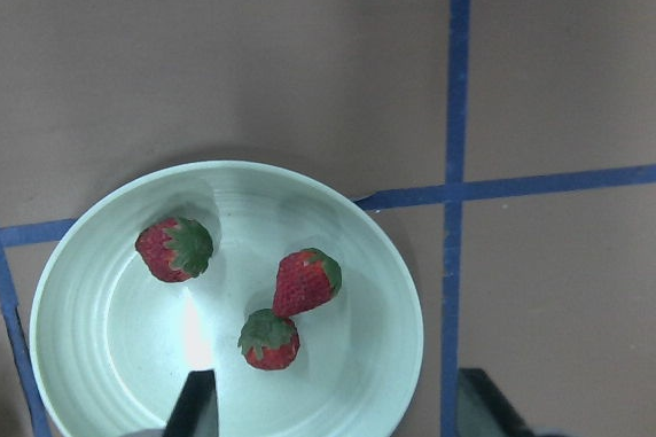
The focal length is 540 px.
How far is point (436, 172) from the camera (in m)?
0.277
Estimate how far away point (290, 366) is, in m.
0.300
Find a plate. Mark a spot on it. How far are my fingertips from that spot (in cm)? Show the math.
Where the fingertips would meet: pixel (336, 390), depth ≈ 15.9 cm
Plate: pixel (303, 424), depth ≈ 31.1 cm
Ahead = object depth - fingertip depth = 31.1 - 15.9 = 15.2 cm
Right of the fingertips ≈ -0.8 cm
Down from the fingertips ≈ 5.7 cm
Straight-line distance = √(ahead² + right² + down²) = √(15.2² + (-0.8)² + 5.7²) = 16.3 cm
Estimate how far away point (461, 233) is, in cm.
28.8
